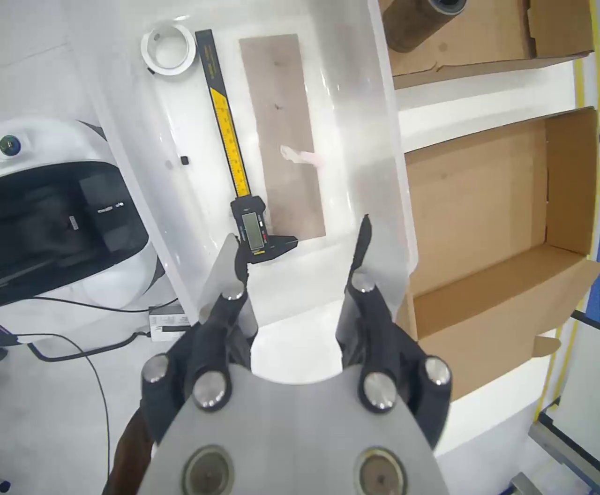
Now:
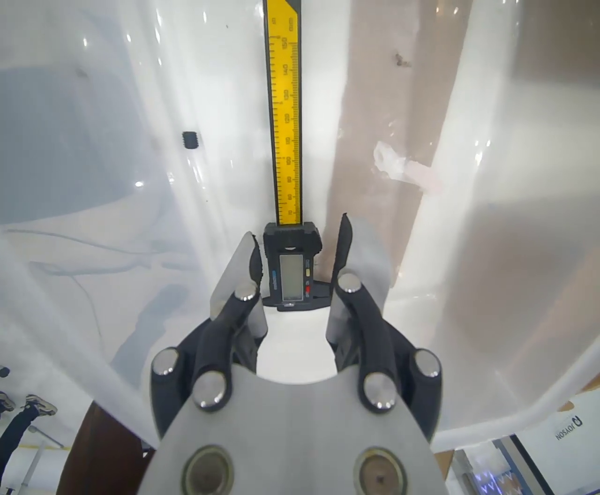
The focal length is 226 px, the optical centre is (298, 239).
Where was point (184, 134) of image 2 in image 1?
[181, 157]
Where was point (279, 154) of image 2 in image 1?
[230, 158]
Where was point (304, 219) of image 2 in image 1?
[252, 192]
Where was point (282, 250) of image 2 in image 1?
[242, 211]
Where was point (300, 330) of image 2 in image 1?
[273, 285]
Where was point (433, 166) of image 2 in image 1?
[316, 151]
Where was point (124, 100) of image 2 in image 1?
[150, 145]
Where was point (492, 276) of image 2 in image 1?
[370, 202]
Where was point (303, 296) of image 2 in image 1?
[263, 243]
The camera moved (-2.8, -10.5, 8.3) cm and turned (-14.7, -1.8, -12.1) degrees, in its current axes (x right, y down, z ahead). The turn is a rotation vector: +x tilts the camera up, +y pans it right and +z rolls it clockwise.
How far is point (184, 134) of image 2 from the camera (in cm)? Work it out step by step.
In image 1: (181, 157)
Lens distortion: small
Without the rotation = (181, 157) rotated by (14.7, 1.8, 12.1) degrees = (201, 58)
Shift in y = 58 - 134 = -76 px
Pixels from centre = 58 - 239 = -181 px
Depth = (focal length * move down - pixels from centre * move ahead) / shift = (226 * (-10.5) - (-181) * 8.3) / (-76) = (-2373 - (-1502.3)) / (-76) = -870.7 / (-76) = 11.5 cm
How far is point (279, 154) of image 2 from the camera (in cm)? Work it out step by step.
In image 1: (230, 158)
Lens distortion: small
Without the rotation = (230, 158) rotated by (14.7, 1.8, 12.1) degrees = (256, 71)
Shift in y = 71 - 154 = -83 px
Pixels from centre = 71 - 239 = -168 px
Depth = (focal length * move down - pixels from centre * move ahead) / shift = (226 * (-10.5) - (-168) * 8.3) / (-83) = (-2373 - (-1394.4)) / (-83) = -978.6 / (-83) = 11.8 cm
